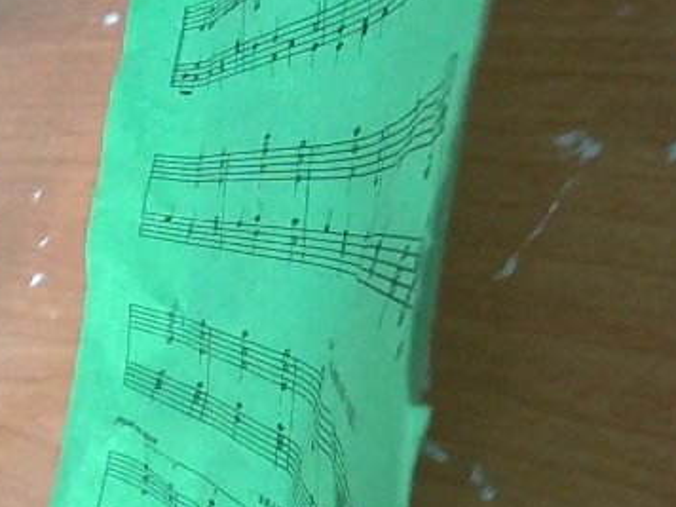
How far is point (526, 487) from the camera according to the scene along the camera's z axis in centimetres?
15.1

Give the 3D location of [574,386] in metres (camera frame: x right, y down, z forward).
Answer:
(0.048, 0.027, 0.149)

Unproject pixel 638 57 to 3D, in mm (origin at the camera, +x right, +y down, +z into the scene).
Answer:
(61, -40, 152)

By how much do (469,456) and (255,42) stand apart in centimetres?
11.3

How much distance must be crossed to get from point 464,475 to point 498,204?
0.059m

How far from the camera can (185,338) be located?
194 millimetres

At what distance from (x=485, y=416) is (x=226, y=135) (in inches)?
3.75

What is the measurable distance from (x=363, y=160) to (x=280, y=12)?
0.187 ft

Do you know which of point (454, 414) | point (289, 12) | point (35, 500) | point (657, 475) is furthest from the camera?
point (35, 500)

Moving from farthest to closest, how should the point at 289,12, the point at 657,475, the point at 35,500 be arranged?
the point at 35,500 → the point at 289,12 → the point at 657,475

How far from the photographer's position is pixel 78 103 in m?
0.234

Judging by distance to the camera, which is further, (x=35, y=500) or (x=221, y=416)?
(x=35, y=500)

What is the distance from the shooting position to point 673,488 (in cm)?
13.8

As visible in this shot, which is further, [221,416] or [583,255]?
[221,416]

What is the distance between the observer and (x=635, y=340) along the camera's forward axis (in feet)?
0.476

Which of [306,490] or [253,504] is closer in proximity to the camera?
[306,490]

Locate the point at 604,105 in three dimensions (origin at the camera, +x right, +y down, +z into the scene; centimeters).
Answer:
(5.5, -3.0, 15.4)

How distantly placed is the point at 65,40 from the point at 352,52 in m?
0.123

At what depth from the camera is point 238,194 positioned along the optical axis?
0.613 feet

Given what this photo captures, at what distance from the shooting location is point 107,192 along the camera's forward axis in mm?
221

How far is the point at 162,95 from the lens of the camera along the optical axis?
21.2cm

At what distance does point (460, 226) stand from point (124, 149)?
4.23 inches

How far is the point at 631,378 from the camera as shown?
14.4cm
